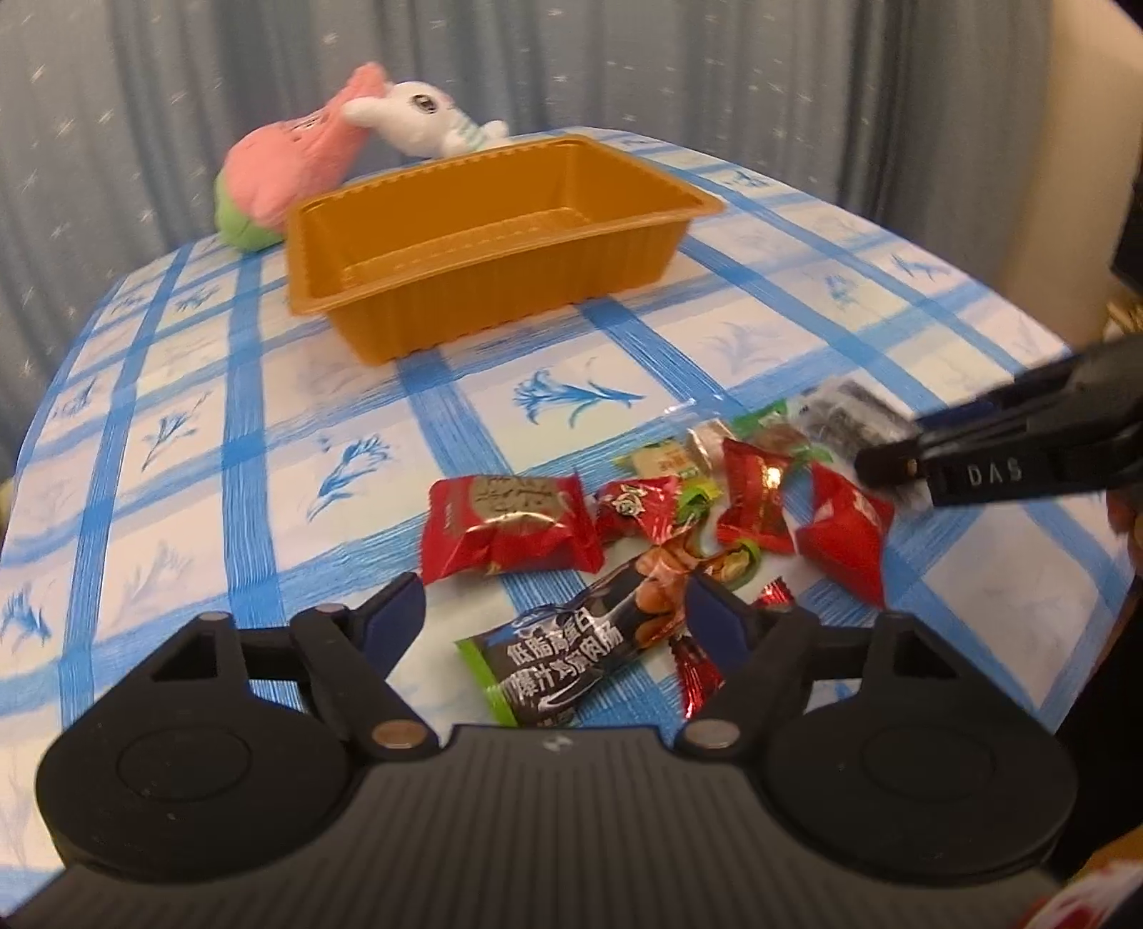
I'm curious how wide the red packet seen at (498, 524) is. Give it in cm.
3.5 centimeters
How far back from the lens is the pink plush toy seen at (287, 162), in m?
About 0.427 meters.
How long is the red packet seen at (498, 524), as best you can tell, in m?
Roughly 0.063 meters at its longest.
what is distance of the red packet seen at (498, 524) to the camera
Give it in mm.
About 184 millimeters.
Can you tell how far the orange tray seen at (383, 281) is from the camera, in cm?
I'd estimate 25.1 centimeters.
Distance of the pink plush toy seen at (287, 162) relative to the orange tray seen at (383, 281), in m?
Straight line: 0.324 meters.
